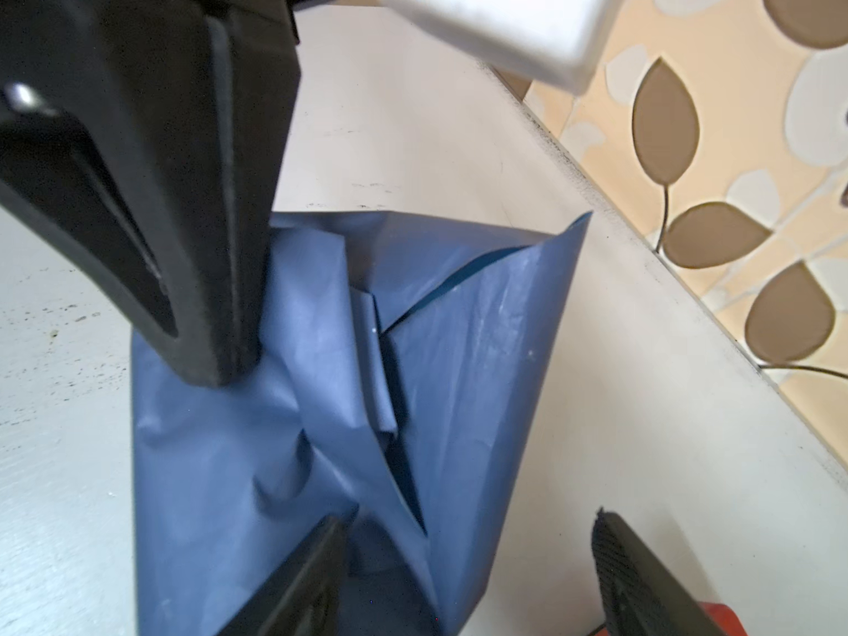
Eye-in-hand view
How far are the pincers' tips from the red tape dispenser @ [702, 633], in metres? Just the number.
0.052

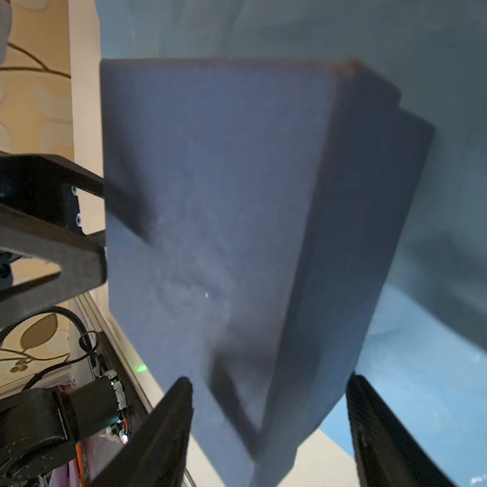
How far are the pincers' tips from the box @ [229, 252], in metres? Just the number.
0.052

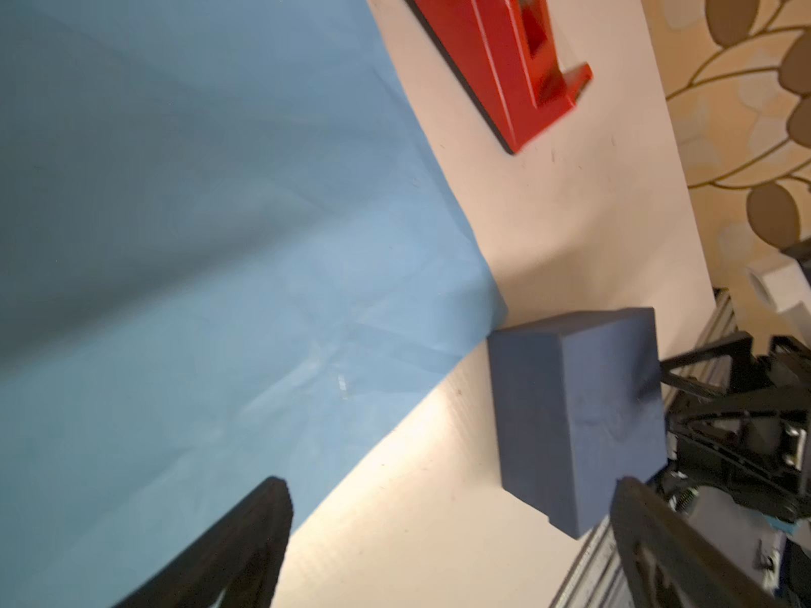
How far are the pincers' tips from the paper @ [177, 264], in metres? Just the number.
0.167

